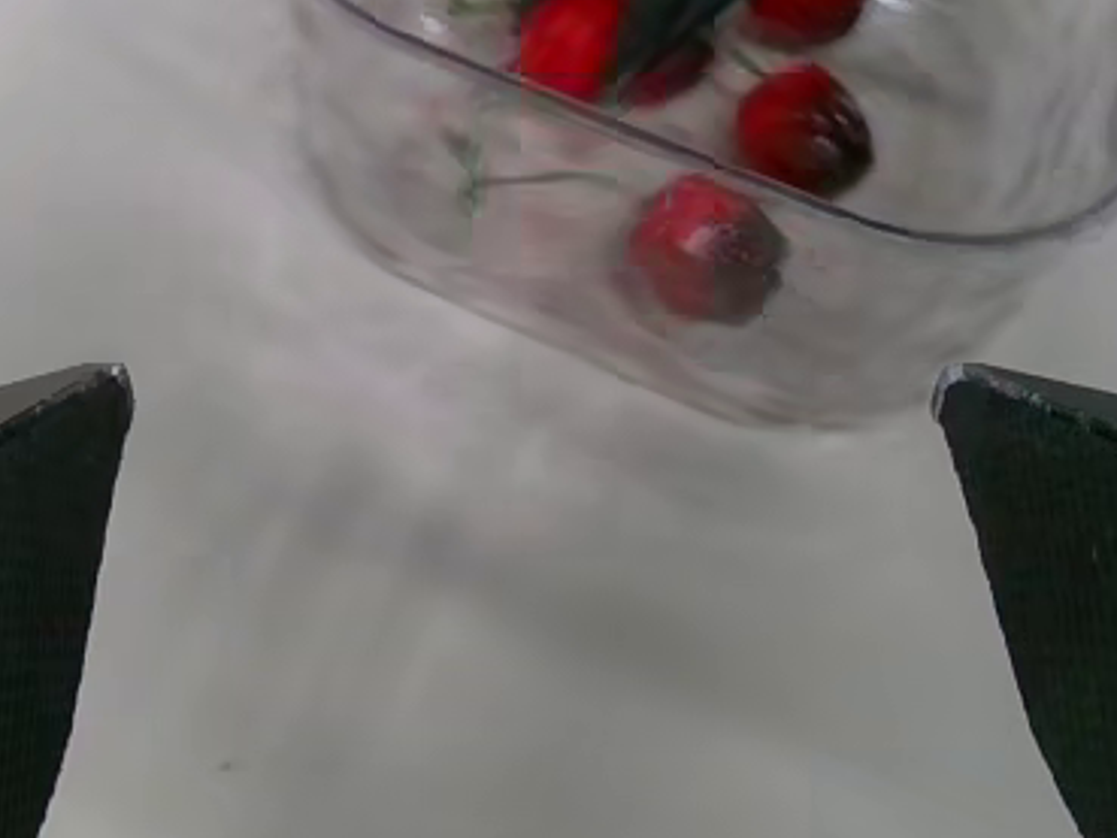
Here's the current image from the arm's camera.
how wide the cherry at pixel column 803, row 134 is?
I'd estimate 2.8 centimeters.
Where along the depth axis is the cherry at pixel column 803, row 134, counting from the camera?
The camera is 24.9 centimeters from the cherry at pixel column 803, row 134.
